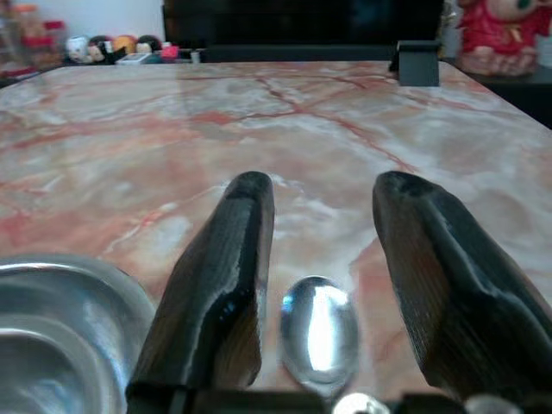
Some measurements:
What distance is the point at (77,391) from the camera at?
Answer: Depth: 13.1 cm.
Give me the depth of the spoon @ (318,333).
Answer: The spoon @ (318,333) sits about 16.6 cm away.
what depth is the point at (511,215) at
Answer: Maybe 26.9 cm.
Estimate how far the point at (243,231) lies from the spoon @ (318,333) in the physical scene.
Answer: Around 11.8 cm.
